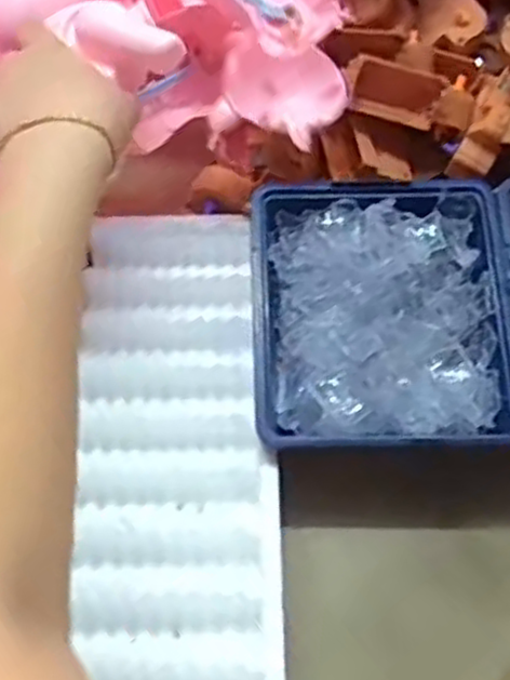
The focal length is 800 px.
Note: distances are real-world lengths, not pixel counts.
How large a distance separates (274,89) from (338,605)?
1.001 feet

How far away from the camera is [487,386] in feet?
1.44

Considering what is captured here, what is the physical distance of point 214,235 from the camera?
1.743ft

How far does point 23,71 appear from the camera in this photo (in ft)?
1.32

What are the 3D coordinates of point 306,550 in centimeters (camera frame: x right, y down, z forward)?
(2.8, 11.4, 43.5)

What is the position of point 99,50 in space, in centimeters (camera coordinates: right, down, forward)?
(-8.7, -16.2, 44.4)

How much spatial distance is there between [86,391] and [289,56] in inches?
9.29

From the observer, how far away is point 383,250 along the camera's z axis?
469mm

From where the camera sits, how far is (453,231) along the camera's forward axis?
481 mm

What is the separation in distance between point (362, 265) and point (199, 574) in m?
0.20

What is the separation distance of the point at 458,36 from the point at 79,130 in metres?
0.36

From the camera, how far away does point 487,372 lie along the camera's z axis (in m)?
0.44

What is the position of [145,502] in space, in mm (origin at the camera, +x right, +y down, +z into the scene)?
(-61, 91, 446)

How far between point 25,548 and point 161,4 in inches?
15.10

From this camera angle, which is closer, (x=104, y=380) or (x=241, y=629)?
(x=241, y=629)

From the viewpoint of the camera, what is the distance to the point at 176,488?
449 millimetres

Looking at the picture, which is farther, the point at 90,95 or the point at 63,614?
the point at 90,95

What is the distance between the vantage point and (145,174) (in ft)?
2.22

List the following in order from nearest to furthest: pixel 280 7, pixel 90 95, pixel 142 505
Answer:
pixel 90 95
pixel 142 505
pixel 280 7

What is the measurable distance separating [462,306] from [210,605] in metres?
0.22

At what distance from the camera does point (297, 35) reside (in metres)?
0.51

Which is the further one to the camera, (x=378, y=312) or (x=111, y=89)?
(x=378, y=312)

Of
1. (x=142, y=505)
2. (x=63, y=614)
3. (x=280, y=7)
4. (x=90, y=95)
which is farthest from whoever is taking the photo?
(x=280, y=7)
